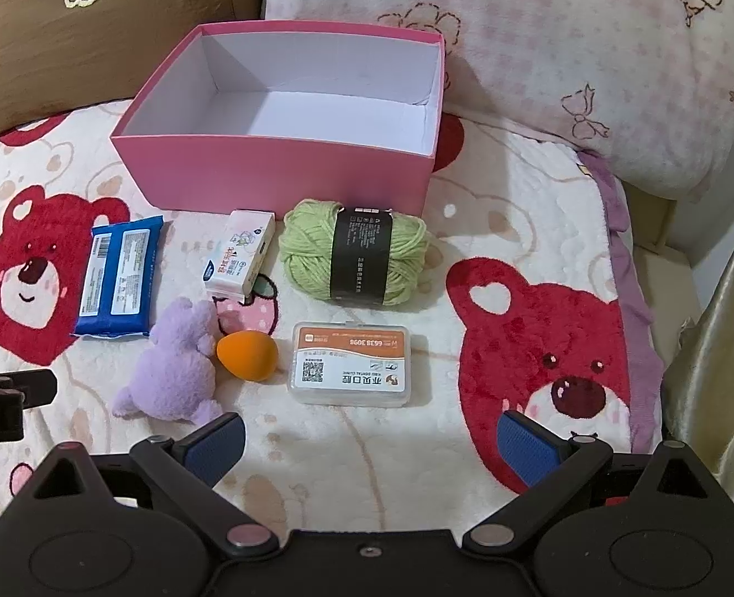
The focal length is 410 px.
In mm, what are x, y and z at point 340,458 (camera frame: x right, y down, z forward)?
(-20, 118, 290)

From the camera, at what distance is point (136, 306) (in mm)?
331

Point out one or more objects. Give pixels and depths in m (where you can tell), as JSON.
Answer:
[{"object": "small white carton", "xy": [239, 258], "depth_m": 0.348}, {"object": "brown pillow", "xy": [87, 34], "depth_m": 0.367}, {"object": "purple plush", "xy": [175, 366], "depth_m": 0.282}, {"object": "clear plastic case", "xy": [352, 363]}, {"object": "pink checked pillow", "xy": [540, 51], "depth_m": 0.366}, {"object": "blue wipes pack", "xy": [120, 278], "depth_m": 0.340}]

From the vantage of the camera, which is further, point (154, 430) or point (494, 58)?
point (494, 58)

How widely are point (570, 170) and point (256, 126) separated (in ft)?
1.203

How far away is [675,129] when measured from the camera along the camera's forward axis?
1.204 feet

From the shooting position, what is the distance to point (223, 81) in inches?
17.93

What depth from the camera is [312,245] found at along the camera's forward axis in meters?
0.304

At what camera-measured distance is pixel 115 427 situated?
0.288 metres

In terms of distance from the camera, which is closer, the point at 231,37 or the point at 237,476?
the point at 237,476

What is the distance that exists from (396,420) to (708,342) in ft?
1.574

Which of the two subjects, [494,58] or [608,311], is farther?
[494,58]

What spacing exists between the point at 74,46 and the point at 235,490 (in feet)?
1.924

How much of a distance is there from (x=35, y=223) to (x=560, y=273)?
601 millimetres

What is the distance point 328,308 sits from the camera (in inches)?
13.73

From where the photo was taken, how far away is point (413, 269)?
12.46 inches

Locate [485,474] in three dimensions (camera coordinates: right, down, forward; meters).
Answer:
(0.090, 0.134, 0.285)

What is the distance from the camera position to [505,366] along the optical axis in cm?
32.4
